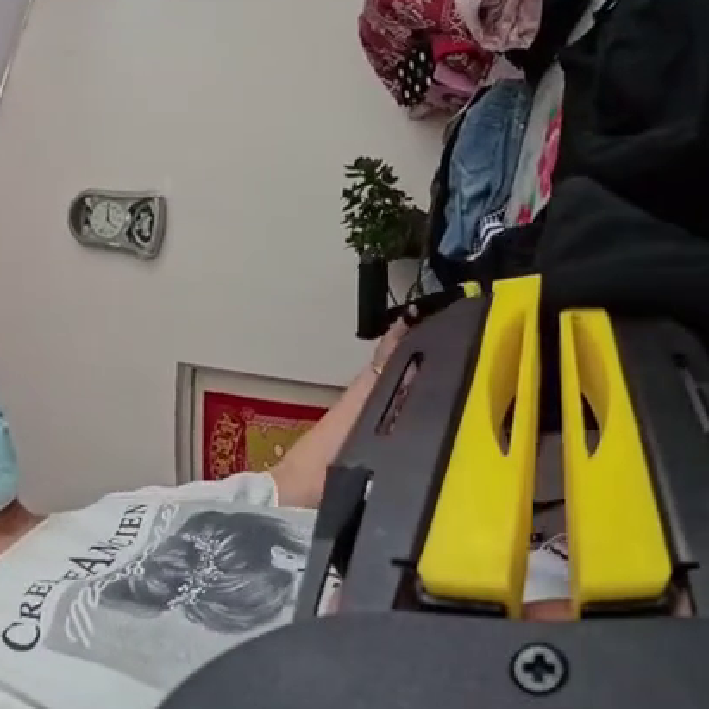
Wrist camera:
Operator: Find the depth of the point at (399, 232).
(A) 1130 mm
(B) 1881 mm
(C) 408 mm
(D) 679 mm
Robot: (B)
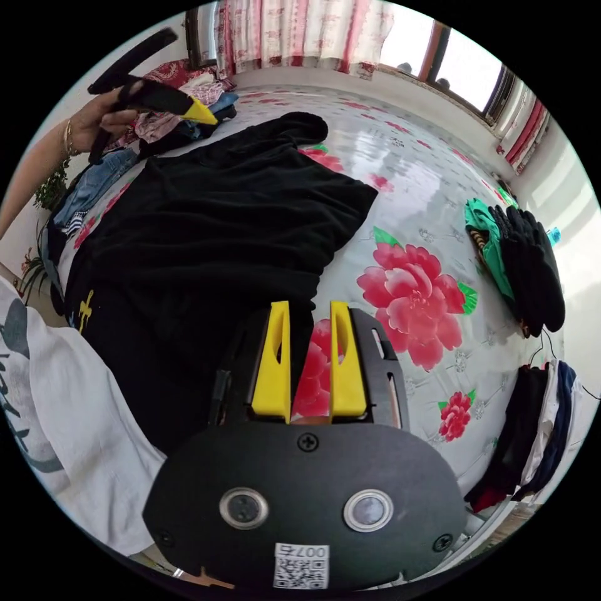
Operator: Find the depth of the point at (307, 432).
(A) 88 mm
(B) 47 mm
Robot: (B)
